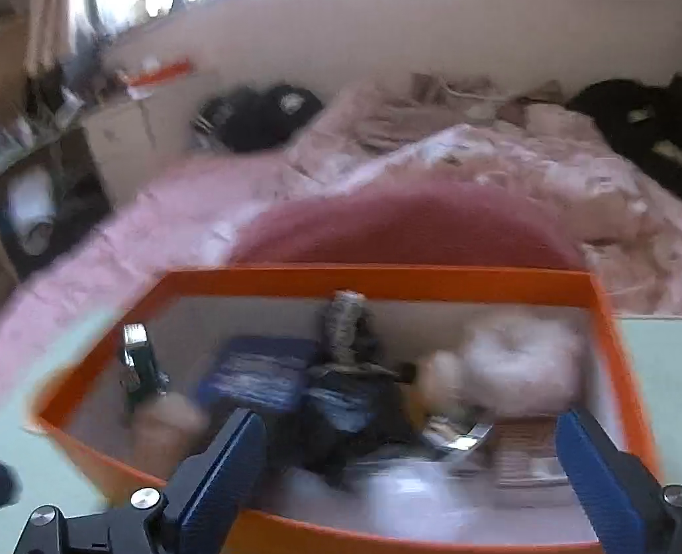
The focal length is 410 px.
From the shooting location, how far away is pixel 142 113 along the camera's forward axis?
114.5 centimetres

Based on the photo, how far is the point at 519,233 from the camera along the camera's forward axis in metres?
0.260

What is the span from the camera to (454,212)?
0.283 metres

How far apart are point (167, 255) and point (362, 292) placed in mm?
683

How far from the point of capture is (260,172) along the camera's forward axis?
3.506ft

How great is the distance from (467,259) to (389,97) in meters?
0.969

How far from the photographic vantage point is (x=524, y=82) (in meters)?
1.008

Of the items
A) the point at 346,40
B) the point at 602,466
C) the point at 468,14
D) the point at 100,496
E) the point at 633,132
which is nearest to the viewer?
the point at 602,466

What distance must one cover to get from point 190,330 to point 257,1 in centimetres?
137.9

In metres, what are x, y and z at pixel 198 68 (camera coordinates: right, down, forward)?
(-0.575, -0.800, 1.380)

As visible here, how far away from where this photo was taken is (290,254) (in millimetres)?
315

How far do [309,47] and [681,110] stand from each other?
3.689ft

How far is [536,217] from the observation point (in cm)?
27.5

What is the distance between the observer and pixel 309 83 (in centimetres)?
126.5

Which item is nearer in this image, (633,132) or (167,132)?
(633,132)

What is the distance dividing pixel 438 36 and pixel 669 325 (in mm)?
1132

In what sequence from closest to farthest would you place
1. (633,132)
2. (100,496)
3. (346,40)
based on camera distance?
(100,496)
(633,132)
(346,40)

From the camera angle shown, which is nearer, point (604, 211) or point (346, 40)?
point (604, 211)

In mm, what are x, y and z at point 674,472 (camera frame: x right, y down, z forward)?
(146, 87, 122)

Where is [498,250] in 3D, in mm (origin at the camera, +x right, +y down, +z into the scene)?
(105, -19, 261)

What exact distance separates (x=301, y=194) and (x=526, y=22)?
2.682 feet

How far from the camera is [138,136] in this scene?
1.198 metres
